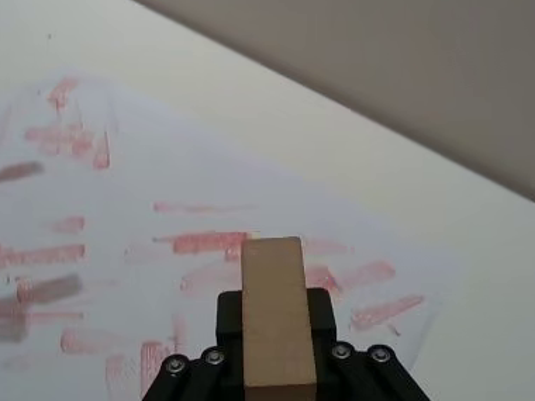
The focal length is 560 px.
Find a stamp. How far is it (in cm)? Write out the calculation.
Pixel: (275, 313)
Opposite edges: (242, 331), (312, 326)
Span in pixels = sqrt((312 - 242)**2 + (331 - 326)**2) = 70 px
Actual span ~ 1.8 cm
Depth = focal length * actual span / span in pixels = 560 * 1.8 / 70 = 14.4 cm
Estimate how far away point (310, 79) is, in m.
0.43
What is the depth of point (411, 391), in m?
0.13
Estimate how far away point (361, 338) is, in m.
0.27
